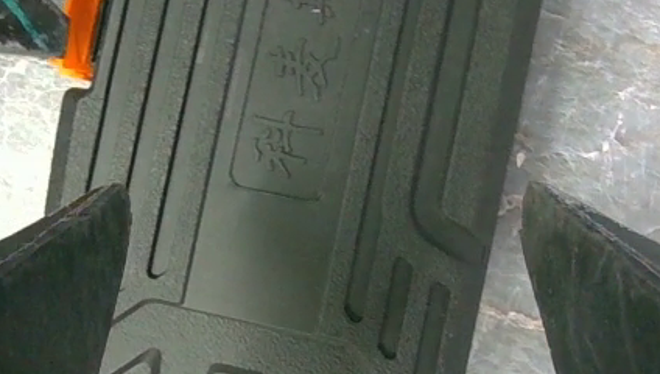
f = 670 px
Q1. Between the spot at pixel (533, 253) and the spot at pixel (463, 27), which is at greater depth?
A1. spot at pixel (463, 27)

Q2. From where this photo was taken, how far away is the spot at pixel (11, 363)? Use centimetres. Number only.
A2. 10

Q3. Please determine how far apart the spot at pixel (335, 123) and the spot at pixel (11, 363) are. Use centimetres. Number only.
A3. 12

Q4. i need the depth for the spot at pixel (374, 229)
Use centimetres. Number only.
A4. 20

